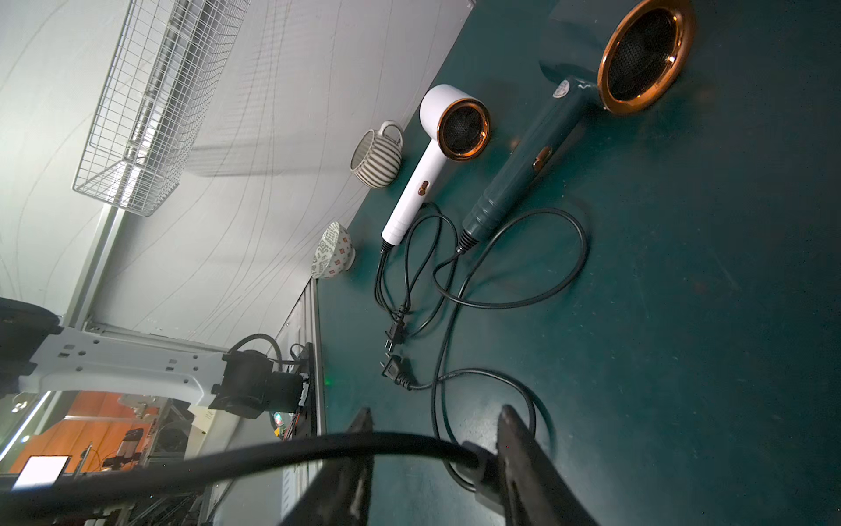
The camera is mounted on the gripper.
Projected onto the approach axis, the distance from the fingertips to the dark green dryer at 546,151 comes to 0.241 metres.
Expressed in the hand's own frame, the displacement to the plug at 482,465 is 0.016 metres right, 0.008 metres down and 0.007 metres back.
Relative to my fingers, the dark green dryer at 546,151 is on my right.
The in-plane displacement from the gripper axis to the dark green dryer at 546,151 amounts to 0.111 metres right and 0.045 metres up.
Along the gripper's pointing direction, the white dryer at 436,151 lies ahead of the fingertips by 0.392 metres.
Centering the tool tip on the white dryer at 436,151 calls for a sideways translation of 0.006 metres right.
